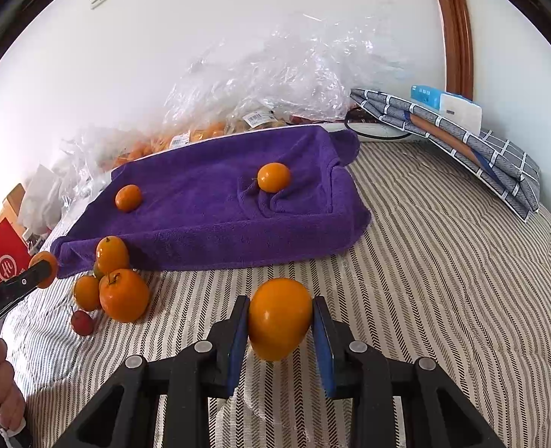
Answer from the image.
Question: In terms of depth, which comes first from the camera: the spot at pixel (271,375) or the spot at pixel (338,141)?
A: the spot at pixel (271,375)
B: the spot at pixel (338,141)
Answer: A

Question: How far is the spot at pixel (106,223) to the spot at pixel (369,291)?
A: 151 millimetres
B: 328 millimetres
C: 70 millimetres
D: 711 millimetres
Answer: B

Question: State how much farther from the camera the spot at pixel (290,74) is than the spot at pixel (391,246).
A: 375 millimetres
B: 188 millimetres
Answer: B

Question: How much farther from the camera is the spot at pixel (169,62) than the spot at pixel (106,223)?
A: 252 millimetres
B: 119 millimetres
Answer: B

